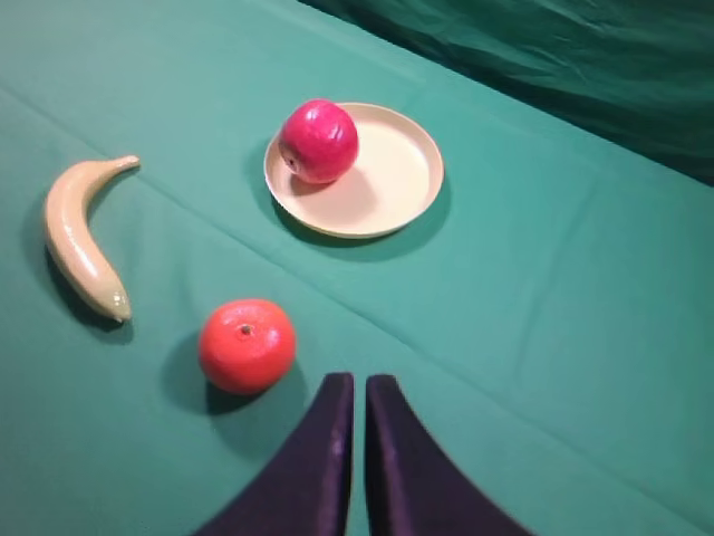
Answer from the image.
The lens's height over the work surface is 43.6 cm.
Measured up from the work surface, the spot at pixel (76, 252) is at 3.7 cm.
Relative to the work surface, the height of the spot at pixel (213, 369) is 4.1 cm.
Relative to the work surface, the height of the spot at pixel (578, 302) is 0.0 cm.
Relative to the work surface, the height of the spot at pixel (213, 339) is 5.2 cm.
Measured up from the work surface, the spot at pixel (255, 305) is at 4.8 cm.
